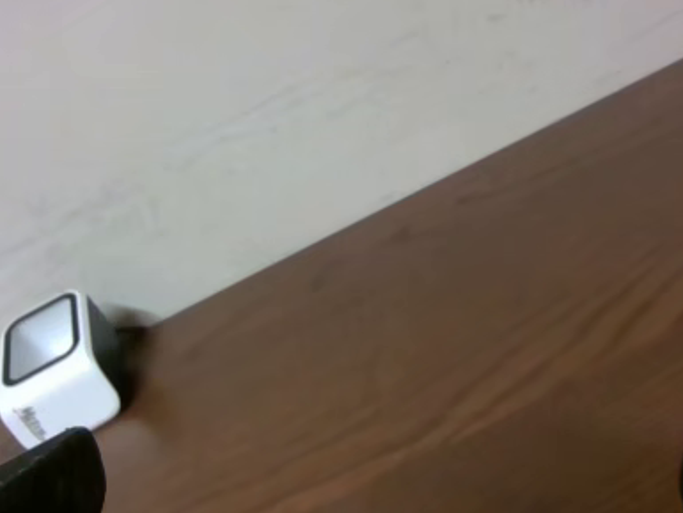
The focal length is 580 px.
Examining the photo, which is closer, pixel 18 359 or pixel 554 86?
pixel 18 359

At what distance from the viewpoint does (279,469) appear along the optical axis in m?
0.36

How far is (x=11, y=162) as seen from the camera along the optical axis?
0.55m

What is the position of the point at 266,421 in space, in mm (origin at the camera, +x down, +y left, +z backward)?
(117, 52, -409)

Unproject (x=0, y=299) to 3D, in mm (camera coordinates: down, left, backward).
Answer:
(43, 339, -599)

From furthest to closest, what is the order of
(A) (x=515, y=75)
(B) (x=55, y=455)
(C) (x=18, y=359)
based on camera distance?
(A) (x=515, y=75) > (C) (x=18, y=359) > (B) (x=55, y=455)

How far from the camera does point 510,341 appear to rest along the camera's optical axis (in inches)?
14.16

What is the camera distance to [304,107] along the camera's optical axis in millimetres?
561

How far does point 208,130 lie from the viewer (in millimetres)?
559

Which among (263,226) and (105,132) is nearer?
(105,132)

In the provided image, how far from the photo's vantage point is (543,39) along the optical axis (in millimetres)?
562

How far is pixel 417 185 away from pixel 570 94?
0.605ft

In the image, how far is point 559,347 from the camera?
0.34m

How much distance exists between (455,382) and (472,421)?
0.04 metres

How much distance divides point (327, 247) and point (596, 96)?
324 millimetres

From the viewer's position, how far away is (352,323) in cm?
46.0

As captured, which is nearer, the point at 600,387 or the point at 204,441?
the point at 600,387

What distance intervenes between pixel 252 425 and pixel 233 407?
0.03m

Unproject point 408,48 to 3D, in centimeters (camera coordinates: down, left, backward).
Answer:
(-19.8, -6.6, -55.1)

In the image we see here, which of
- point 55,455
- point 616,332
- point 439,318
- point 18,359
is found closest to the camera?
point 55,455

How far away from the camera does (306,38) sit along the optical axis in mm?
538

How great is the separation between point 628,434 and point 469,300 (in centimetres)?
16.3

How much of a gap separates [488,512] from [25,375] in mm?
399
